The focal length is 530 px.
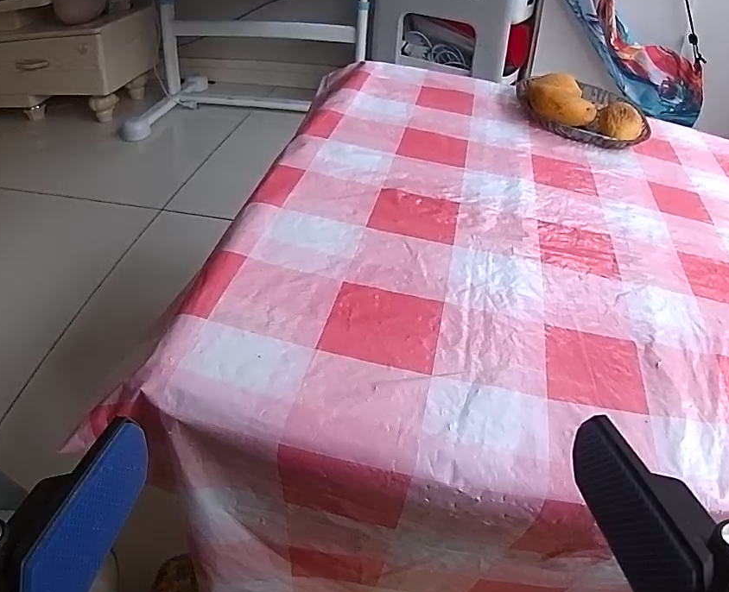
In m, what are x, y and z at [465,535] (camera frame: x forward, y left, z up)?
(0.225, -0.047, -0.111)

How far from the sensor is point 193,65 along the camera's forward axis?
1571mm

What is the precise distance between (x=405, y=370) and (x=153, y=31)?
1.563 meters

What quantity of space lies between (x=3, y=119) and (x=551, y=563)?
6.220ft

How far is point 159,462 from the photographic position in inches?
9.76

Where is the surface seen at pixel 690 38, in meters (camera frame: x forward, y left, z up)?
(1.049, -0.839, 0.647)

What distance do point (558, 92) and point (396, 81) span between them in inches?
6.68

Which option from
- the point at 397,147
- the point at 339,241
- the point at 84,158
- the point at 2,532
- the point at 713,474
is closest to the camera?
the point at 2,532

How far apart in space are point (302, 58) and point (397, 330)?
4.836ft

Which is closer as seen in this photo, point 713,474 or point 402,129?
point 713,474

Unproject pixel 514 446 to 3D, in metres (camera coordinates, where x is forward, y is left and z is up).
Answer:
(0.213, -0.064, -0.064)

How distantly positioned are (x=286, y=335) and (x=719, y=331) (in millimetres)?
259

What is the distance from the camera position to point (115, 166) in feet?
3.933

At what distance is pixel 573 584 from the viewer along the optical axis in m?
0.254

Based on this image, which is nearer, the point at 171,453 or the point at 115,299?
the point at 171,453

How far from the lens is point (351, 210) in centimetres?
34.1

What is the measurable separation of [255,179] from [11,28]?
100.6cm

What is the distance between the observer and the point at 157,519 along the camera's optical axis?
55.6 centimetres

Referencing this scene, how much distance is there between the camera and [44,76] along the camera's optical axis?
127.7cm

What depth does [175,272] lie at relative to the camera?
3.034 ft

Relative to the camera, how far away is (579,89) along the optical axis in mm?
494

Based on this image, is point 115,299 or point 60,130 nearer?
point 115,299

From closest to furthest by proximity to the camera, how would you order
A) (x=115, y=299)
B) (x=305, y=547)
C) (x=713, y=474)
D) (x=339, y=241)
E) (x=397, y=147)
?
(x=713, y=474) < (x=305, y=547) < (x=339, y=241) < (x=397, y=147) < (x=115, y=299)
